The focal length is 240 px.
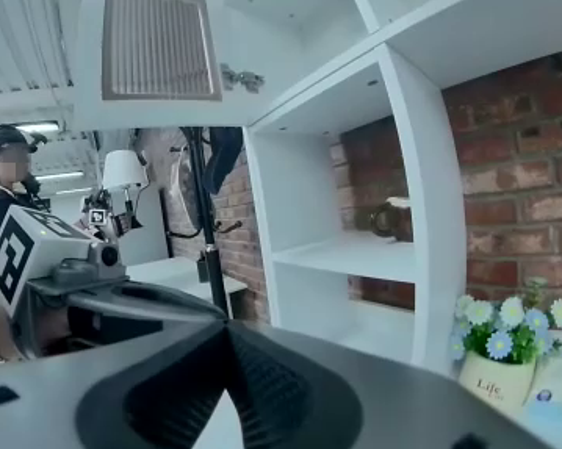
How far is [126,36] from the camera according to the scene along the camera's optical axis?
0.28 meters

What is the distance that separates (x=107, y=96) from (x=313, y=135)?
16.75 inches

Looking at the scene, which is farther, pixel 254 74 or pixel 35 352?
pixel 254 74

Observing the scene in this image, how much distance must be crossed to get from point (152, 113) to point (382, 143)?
1.661 ft

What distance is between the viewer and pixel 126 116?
292 mm

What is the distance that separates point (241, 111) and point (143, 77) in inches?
7.62

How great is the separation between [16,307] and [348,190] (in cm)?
67.9

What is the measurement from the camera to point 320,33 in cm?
51.0

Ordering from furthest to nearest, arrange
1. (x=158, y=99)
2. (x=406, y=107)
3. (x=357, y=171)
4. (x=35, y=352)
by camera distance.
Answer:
(x=357, y=171) → (x=158, y=99) → (x=406, y=107) → (x=35, y=352)

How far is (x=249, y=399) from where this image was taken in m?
0.09

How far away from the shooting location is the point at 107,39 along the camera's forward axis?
0.857 feet

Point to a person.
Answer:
(5,188)

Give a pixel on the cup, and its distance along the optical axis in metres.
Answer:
[399, 218], 0.365 metres

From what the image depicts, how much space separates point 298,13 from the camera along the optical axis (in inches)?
19.16

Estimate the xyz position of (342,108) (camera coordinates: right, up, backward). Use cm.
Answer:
(10.7, 18.8, -36.8)

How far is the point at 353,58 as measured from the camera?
0.24 meters

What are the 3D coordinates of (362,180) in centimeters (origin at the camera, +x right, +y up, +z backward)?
(21.3, 11.0, -61.0)

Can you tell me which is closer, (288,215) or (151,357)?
(151,357)

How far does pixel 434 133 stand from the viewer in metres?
0.28
